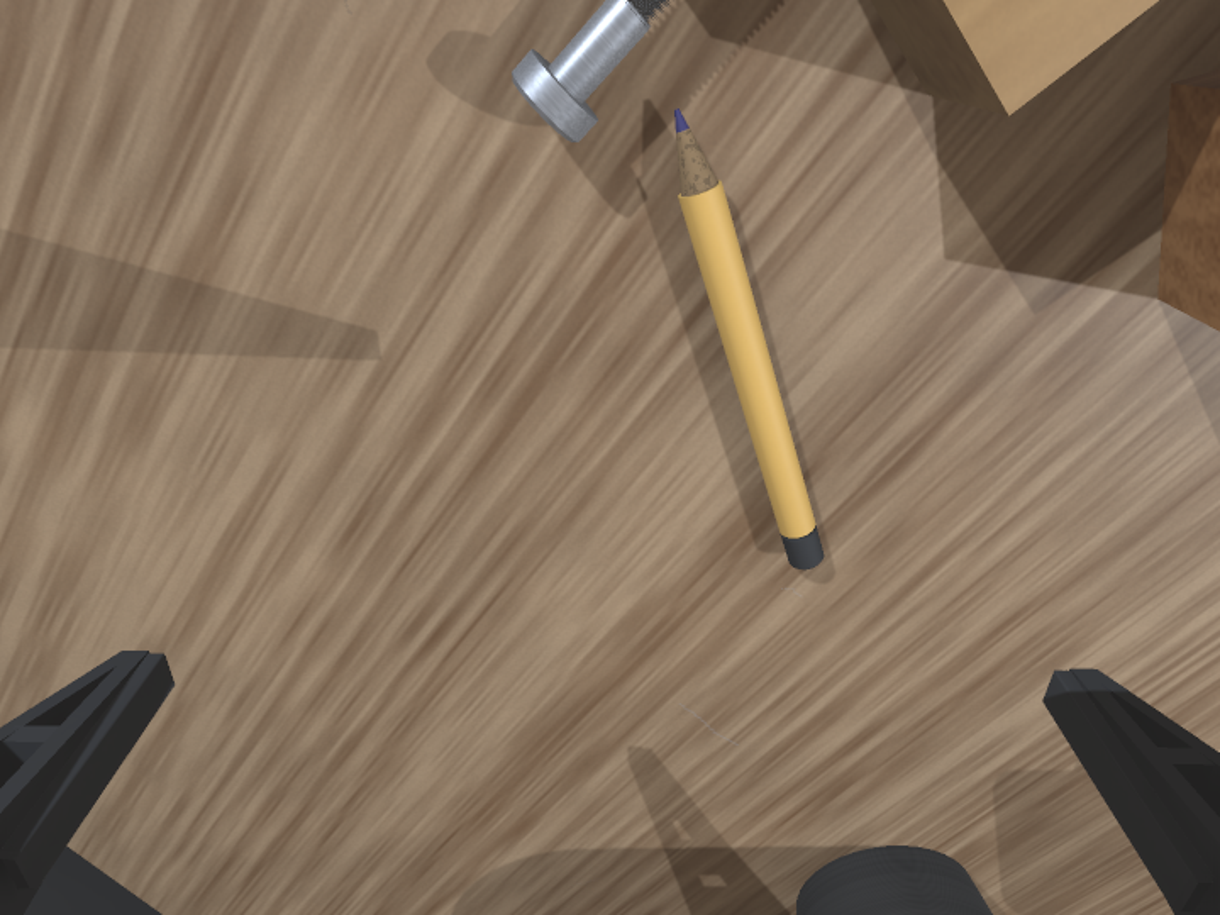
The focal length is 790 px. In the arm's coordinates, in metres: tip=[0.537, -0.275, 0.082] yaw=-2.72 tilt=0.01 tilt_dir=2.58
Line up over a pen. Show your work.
Pen: at (746, 348)
Going straight down, the gripper lands at: (610, 398)
Error right in the picture: about 0.026 m
Error up in the picture: about 0.015 m
Picture right, in the arm's axes = (cos(yaw), sin(yaw)) = (cos(-2.72), sin(-2.72)) = (-0.912, -0.409)
Picture up, in the arm's axes = (-sin(yaw), cos(yaw)) = (0.409, -0.912)
Move = error right * picture right + error up * picture up = 0.026 * (-0.912, -0.409) + 0.015 * (0.409, -0.912) = (-0.018, -0.024) m
Goal = tip + move = (0.537, -0.275) + (-0.018, -0.024) = (0.519, -0.299) m
Distance to move = sqrt((-0.018)^2 + (-0.024)^2) = 0.030 m
Lined up before the move (within 0.02 m)? 0.030 >= 0.02, so no
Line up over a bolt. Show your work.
Bolt: at (583, 65)
Going straight down, the gripper lands at: (610, 398)
Error right in the picture: about -0.004 m
Error up in the picture: about 0.063 m
Picture right, in the arm's axes = (cos(yaw), sin(yaw)) = (cos(-2.72), sin(-2.72)) = (-0.912, -0.409)
Picture up, in the arm's axes = (-sin(yaw), cos(yaw)) = (0.409, -0.912)
Move = error right * picture right + error up * picture up = -0.004 * (-0.912, -0.409) + 0.063 * (0.409, -0.912) = (0.029, -0.056) m
Goal = tip + move = (0.537, -0.275) + (0.029, -0.056) = (0.566, -0.331) m
Distance to move = sqrt(0.029^2 + (-0.056)^2) = 0.063 m
Lined up before the move (within 0.02 m)? 0.063 >= 0.02, so no
